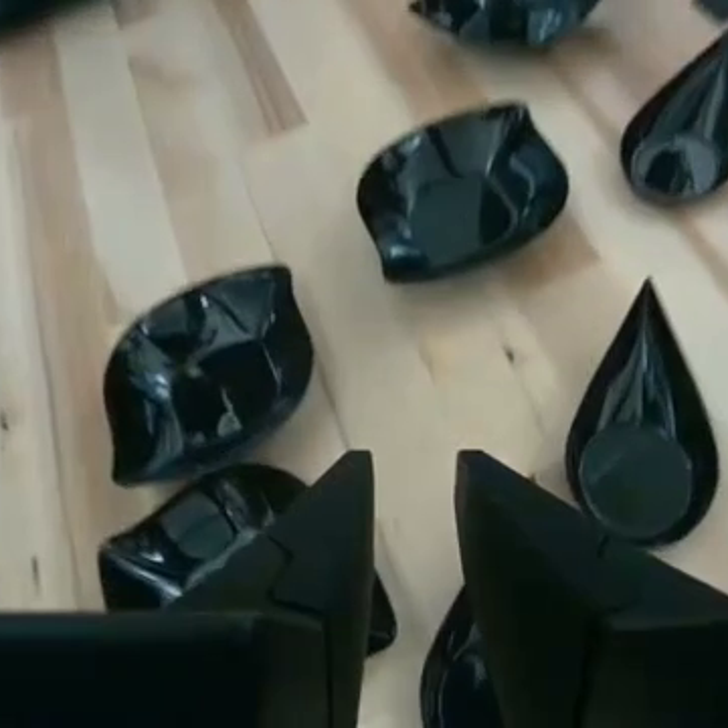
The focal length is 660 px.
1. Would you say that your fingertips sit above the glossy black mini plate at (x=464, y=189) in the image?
No.
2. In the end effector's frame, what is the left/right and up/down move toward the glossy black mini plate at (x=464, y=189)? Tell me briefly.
Approximately 0.037 m right and 0.032 m up.
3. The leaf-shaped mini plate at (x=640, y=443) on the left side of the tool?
no
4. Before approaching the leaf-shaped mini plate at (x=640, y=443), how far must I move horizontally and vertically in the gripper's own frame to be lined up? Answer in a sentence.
The gripper should go 0.091 m right and 0.050 m down.
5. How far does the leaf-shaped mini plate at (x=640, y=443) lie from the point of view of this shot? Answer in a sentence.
The depth is 0.236 m.
